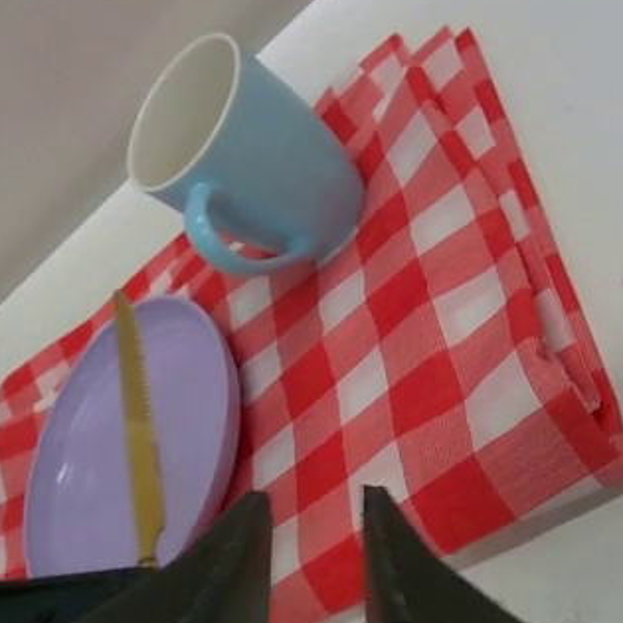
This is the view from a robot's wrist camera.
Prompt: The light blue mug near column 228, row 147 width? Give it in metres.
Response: 0.120

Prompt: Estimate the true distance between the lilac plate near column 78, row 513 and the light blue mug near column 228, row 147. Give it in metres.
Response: 0.262

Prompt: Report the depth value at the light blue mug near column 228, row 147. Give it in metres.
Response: 0.340

